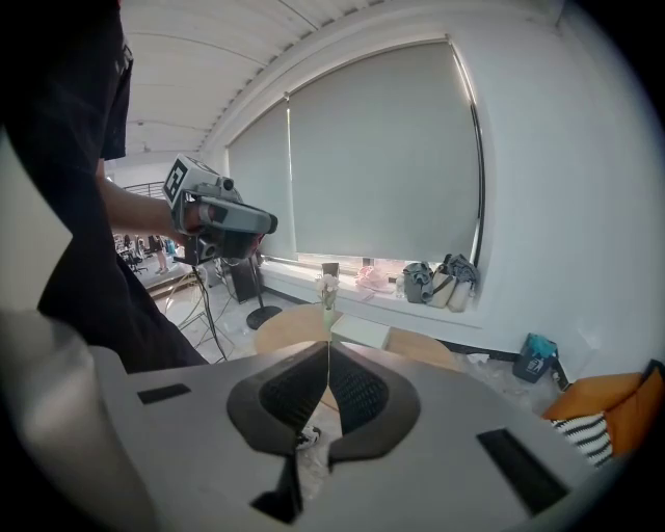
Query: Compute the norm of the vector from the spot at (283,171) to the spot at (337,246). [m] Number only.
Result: 1.14
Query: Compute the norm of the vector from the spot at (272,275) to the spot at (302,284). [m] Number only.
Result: 0.57
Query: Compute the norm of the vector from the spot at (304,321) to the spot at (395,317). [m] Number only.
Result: 0.76
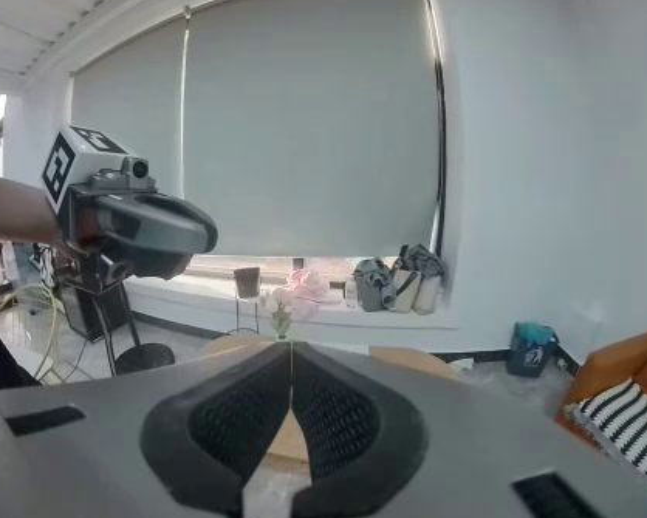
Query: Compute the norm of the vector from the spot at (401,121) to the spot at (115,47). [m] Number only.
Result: 2.69
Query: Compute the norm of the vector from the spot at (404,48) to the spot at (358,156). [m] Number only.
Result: 0.79
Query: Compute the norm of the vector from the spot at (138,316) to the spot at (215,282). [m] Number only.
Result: 0.86
